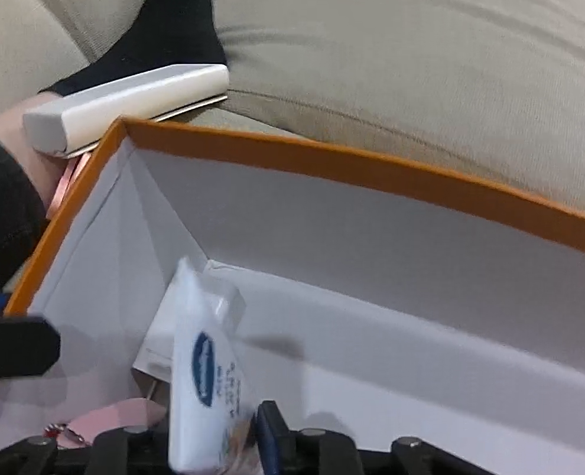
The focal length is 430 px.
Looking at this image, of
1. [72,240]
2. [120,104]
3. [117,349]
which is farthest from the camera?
[120,104]

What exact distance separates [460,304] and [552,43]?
30.6 cm

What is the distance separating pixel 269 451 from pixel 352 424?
94 millimetres

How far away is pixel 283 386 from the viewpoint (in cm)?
18.6

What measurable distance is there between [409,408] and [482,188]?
104 mm

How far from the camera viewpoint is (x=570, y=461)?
0.148 m

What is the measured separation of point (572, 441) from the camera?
0.154m

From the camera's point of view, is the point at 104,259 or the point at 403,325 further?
the point at 403,325

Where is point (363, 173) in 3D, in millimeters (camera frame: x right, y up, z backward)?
(23, 20, -137)

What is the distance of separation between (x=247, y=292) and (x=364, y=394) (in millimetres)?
75

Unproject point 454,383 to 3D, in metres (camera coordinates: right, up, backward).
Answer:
(0.075, -0.062, -0.179)

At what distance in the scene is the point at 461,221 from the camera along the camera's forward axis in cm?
13.6

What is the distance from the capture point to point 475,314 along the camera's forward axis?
6.96 inches

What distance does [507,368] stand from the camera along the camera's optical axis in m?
0.180

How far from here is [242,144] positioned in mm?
145

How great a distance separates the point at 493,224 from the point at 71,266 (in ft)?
0.470

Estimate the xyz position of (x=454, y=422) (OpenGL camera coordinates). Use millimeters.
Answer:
(73, -77, -170)

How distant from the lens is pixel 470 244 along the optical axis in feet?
0.470

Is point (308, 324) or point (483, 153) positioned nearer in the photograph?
point (308, 324)

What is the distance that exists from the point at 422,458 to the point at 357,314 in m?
0.127

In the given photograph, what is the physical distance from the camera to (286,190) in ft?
0.521

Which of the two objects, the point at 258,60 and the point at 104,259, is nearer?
the point at 104,259

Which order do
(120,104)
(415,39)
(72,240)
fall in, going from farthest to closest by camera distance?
1. (415,39)
2. (120,104)
3. (72,240)
